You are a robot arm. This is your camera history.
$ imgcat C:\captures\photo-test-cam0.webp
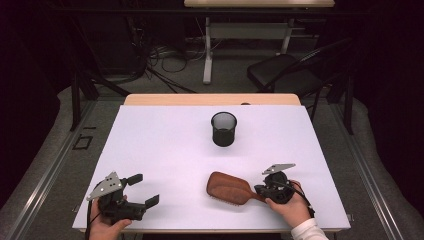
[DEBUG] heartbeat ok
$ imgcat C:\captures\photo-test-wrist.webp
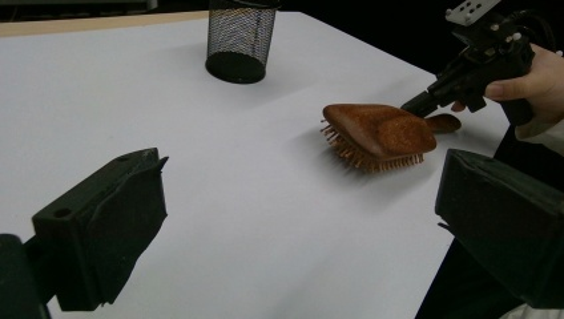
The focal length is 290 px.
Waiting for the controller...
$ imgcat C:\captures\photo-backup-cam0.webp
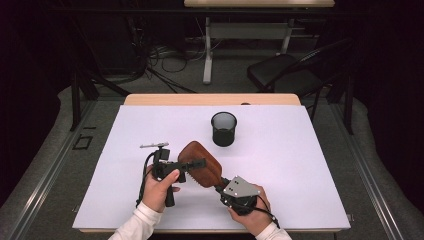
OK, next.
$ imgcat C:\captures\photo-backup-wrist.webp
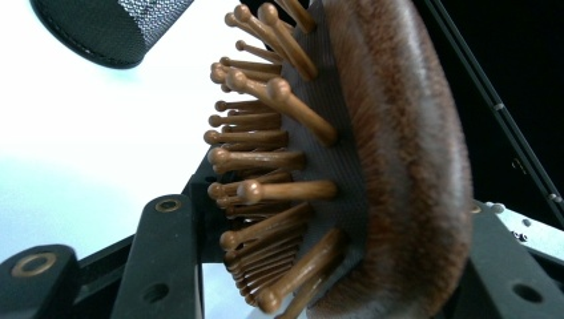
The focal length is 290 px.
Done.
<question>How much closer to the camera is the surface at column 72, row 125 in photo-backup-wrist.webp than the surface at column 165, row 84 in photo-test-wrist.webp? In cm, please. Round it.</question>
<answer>16 cm.</answer>
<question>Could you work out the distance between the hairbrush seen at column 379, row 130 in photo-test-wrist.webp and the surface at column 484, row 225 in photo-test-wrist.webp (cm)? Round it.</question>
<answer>21 cm.</answer>
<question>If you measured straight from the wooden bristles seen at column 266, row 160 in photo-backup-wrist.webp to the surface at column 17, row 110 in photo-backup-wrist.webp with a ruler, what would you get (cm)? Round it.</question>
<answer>16 cm.</answer>
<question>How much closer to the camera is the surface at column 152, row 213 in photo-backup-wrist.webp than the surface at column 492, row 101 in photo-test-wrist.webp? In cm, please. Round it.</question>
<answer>46 cm.</answer>
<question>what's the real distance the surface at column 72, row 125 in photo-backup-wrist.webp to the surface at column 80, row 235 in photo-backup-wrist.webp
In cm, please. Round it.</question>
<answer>7 cm.</answer>
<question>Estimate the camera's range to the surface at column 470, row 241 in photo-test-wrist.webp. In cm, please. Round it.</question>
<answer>8 cm.</answer>
